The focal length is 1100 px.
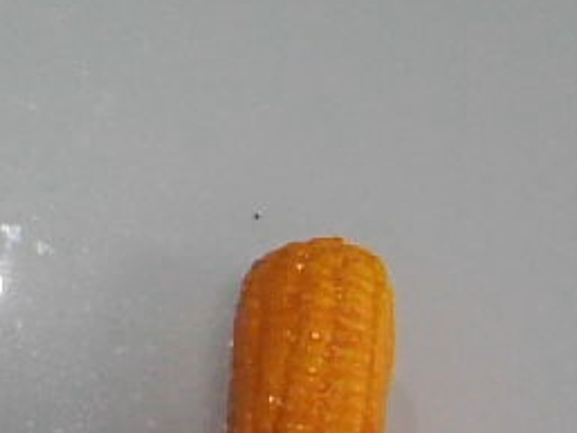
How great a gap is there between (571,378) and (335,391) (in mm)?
92

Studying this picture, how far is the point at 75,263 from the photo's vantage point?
34.3cm

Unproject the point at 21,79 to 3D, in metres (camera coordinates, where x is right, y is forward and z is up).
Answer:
(-0.093, 0.385, 0.048)

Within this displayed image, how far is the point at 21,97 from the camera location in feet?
1.248

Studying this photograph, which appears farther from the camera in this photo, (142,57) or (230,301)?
(142,57)

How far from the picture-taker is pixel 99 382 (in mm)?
321

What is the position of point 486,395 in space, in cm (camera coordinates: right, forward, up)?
(5.8, 32.9, -5.3)

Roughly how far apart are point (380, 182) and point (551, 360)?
0.079 m

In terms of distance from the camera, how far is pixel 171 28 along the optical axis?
404 mm

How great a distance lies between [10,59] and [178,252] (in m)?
0.101

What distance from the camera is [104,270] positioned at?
343 millimetres

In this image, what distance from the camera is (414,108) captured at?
1.281 ft

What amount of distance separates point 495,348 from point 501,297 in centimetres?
1.9

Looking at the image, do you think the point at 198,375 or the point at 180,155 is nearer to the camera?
the point at 198,375

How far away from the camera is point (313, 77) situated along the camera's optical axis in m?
0.395

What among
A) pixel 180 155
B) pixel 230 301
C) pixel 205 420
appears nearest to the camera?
pixel 205 420

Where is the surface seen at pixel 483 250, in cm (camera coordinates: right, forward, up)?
(6.1, 35.9, -1.1)

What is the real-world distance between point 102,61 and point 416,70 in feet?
0.363

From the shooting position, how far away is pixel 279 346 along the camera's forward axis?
28.5 cm

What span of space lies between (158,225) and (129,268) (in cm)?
1.8

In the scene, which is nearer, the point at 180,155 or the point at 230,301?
the point at 230,301

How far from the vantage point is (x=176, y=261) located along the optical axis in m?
0.347

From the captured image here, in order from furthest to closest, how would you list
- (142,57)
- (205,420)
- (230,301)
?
1. (142,57)
2. (230,301)
3. (205,420)
